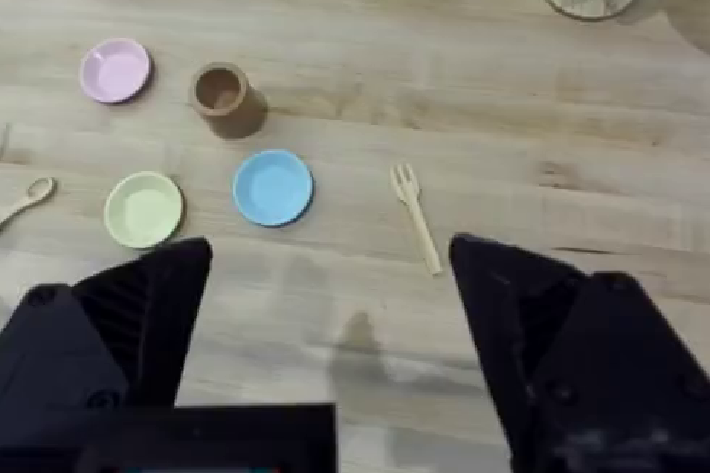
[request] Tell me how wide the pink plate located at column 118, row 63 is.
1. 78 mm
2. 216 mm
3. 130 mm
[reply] 1. 78 mm
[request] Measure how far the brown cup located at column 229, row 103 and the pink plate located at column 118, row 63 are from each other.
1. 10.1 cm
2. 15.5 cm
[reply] 2. 15.5 cm
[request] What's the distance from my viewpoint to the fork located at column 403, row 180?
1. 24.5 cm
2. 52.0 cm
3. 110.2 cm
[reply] 2. 52.0 cm
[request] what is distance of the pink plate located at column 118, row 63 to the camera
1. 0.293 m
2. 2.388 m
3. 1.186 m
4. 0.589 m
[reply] 4. 0.589 m
